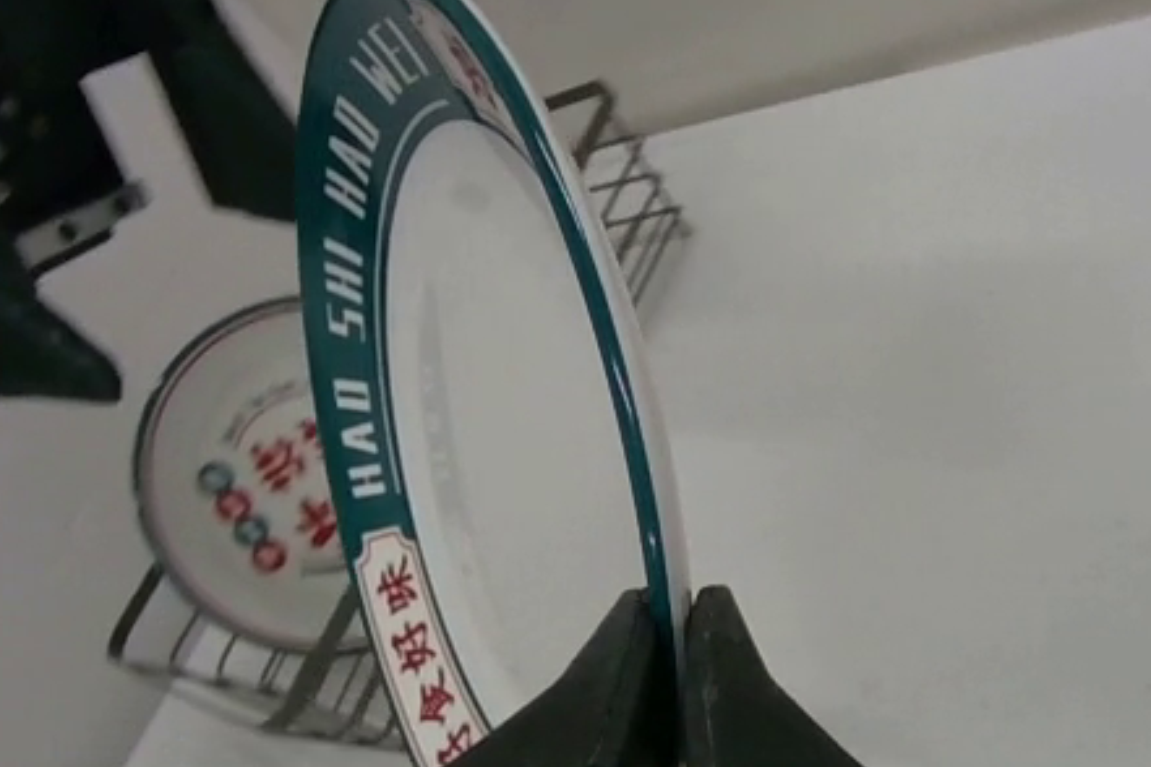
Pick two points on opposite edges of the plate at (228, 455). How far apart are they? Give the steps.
Physical span ≈ 16.5 cm
Edge pixels: (205, 333), (260, 643)
Span in the image = √((260 - 205)² + (643 - 333)²) = 315 px
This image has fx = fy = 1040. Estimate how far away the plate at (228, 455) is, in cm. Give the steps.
Distance = focal length · physical span / span in the image = 1040 · 16.5 / 315 = 54.5 cm
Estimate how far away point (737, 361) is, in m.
0.575
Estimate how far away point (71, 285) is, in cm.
78.3
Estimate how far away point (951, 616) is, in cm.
40.3
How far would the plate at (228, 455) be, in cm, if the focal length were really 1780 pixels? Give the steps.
Distance = focal length · physical span / span in the image = 1780 · 16.5 / 315 = 93.2 cm
